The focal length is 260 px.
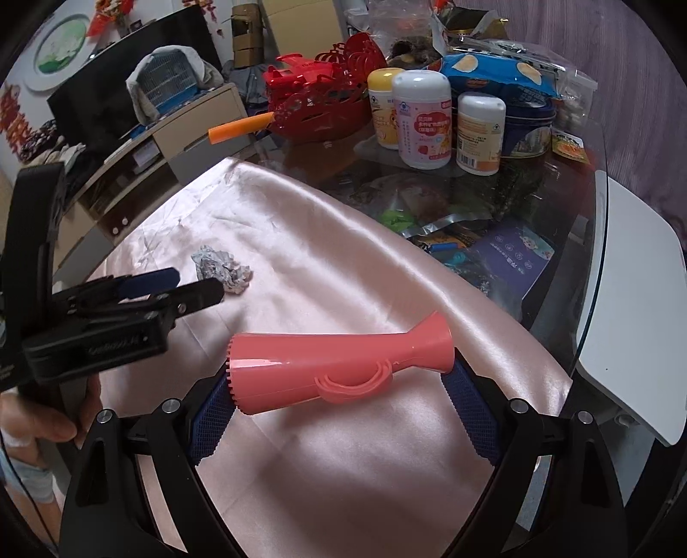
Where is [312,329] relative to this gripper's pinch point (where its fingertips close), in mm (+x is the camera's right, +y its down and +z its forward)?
(-21, -6, 40)

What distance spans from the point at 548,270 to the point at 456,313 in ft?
1.02

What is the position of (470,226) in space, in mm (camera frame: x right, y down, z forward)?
(182, -80, 339)

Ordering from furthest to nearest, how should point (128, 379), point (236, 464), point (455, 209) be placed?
point (455, 209) > point (128, 379) > point (236, 464)

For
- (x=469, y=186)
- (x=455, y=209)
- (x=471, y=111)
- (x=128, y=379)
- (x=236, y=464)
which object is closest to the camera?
(x=236, y=464)

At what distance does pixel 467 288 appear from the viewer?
5.55 inches

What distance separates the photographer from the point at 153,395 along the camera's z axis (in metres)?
0.16

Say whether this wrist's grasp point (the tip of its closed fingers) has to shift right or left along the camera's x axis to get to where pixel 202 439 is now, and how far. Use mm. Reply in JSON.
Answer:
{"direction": "left", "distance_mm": 46}

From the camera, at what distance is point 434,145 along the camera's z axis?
0.756ft

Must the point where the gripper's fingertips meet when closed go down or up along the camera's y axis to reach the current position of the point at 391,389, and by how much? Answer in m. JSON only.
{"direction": "down", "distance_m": 0.022}

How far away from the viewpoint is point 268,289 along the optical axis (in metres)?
0.20

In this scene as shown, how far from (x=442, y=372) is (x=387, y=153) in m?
0.28

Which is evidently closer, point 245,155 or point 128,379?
point 128,379

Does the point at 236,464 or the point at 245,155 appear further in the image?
the point at 245,155

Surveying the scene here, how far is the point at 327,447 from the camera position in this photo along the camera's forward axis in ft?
0.41

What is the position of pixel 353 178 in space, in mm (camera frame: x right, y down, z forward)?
(13, -127, 306)

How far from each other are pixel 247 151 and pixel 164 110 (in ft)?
1.85

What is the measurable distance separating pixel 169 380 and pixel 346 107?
13.38 inches

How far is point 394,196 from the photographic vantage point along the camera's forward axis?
32.5 cm

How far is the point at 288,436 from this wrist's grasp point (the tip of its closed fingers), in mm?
61

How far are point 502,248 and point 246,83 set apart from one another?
4.948 feet

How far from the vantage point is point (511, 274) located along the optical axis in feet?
0.99

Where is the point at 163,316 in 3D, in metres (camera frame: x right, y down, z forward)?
(-0.089, 0.017, 0.109)

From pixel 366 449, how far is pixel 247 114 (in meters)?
1.53

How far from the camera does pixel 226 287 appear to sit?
19.4 cm

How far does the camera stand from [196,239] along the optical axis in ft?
0.85

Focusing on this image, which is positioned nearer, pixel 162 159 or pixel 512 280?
pixel 512 280
